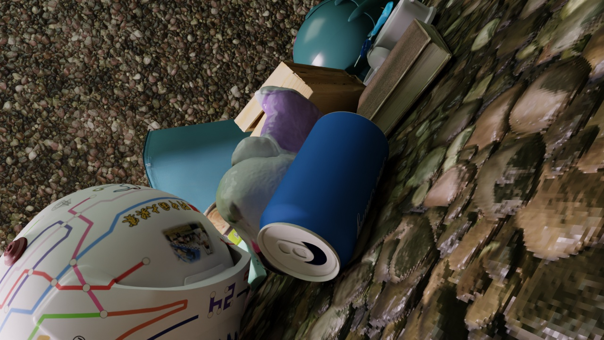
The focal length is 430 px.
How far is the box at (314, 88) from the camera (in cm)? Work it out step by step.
Edges: (234, 119), (364, 86)
Actual size ≈ 22.4 cm
Apparent size = sqrt((364 - 234)^2 + (119 - 86)^2) = 134 px
Distance from the camera = focal length * actual size / apparent size = 430 * 22.4 / 134 = 71.9 cm
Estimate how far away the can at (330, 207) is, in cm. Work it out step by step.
Edges: (351, 112), (292, 275)
Actual size ≈ 15.3 cm
Apparent size = sqrt((351 - 292)^2 + (275 - 112)^2) = 173 px
Distance from the camera = focal length * actual size / apparent size = 430 * 15.3 / 173 = 38.0 cm
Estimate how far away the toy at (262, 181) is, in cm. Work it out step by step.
Edges: (301, 94), (261, 262)
Actual size ≈ 19.2 cm
Apparent size = sqrt((301 - 261)^2 + (262 - 94)^2) = 173 px
Distance from the camera = focal length * actual size / apparent size = 430 * 19.2 / 173 = 47.7 cm
